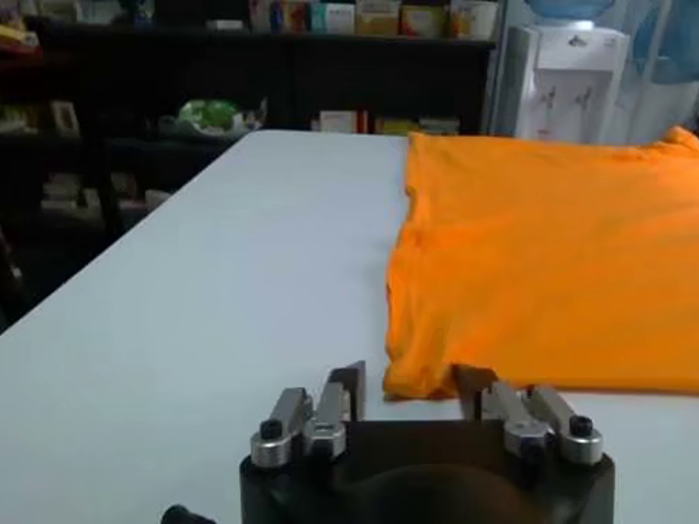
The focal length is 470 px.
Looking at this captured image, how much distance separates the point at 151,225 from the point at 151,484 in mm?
245

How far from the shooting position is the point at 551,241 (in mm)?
358

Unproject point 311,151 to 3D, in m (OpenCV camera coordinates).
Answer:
(-0.044, -0.129, 0.556)

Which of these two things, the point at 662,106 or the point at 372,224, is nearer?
the point at 372,224

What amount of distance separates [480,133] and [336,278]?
161.6 centimetres

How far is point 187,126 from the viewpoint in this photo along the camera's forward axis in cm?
169.2

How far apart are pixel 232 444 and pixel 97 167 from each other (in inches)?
67.51

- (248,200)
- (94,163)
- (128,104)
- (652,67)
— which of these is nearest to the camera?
(248,200)

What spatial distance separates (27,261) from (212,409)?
2026 mm

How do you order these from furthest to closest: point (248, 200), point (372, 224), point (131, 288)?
1. point (248, 200)
2. point (372, 224)
3. point (131, 288)

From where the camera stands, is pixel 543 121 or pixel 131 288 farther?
pixel 543 121

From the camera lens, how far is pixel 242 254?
345 millimetres

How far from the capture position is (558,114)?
56.14 inches

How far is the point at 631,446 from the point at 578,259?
0.551ft

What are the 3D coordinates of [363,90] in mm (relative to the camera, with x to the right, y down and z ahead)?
(57, -646, 1783)

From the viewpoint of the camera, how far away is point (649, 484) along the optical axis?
0.18 meters

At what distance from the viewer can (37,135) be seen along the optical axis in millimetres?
1846

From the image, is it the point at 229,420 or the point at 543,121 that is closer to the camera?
the point at 229,420

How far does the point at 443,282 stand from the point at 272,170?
0.862ft

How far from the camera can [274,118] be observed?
1.88 metres

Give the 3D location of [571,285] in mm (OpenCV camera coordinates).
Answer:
(149, 16, 304)

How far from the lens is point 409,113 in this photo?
179.8cm

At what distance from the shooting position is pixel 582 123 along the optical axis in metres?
1.43
